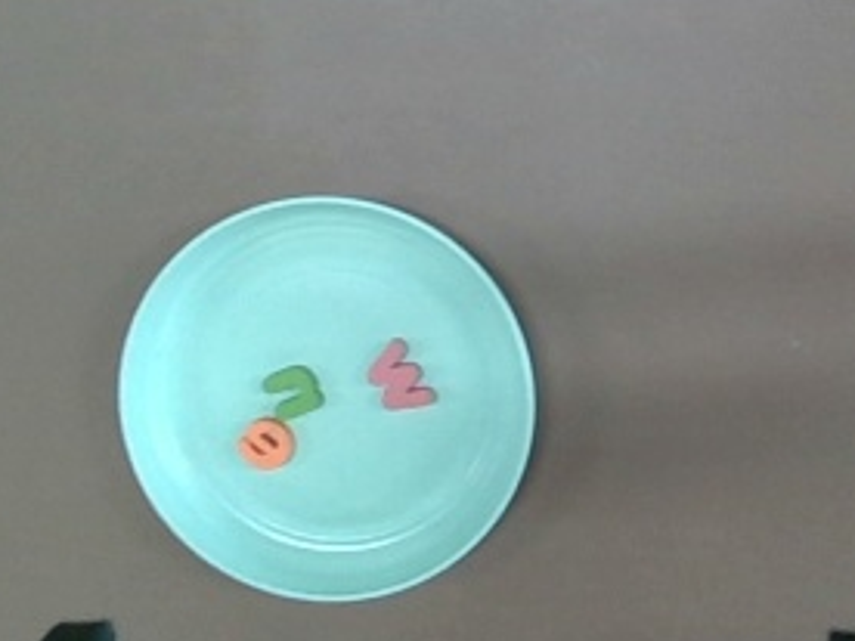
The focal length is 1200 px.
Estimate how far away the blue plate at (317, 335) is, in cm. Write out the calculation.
Real size ≈ 19.9 cm
Edges: (119, 399), (534, 399)
Apparent size = 534 − 119 = 415 px
Distance = focal length × real size ÷ apparent size = 1200 × 19.9 ÷ 415 = 57.5 cm
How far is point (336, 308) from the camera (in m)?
0.585
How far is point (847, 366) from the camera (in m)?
0.585
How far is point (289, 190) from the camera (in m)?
0.583
